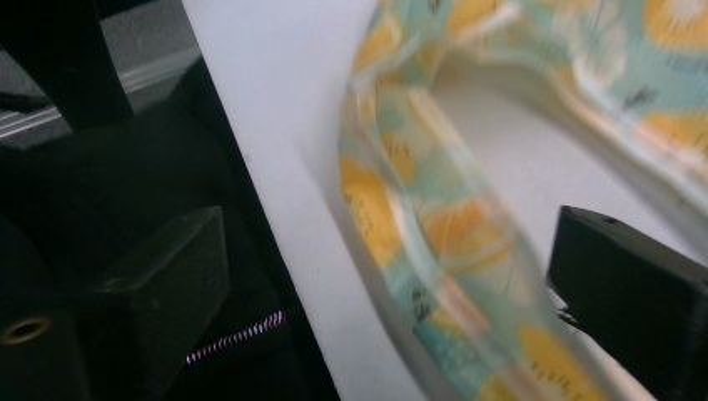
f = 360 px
- For this image, is the handle strap near (443, 233) less than 200 millimetres away from the camera? (Y/N)
- Y
- The handle strap near (443, 233) and the spot at pixel (252, 189): distance? In millimeters, please.
- 94 millimetres
- What distance separates the spot at pixel (313, 363) from the camera? In millimeters, please.
- 135 millimetres
- What's the distance from my viewpoint to the spot at pixel (553, 286)? In millimeters, please.
- 102 millimetres
- What's the distance from my viewpoint to the spot at pixel (191, 139)? In millimeters, please.
- 207 millimetres
- The spot at pixel (508, 50) — depth? In millimeters, please.
- 159 millimetres
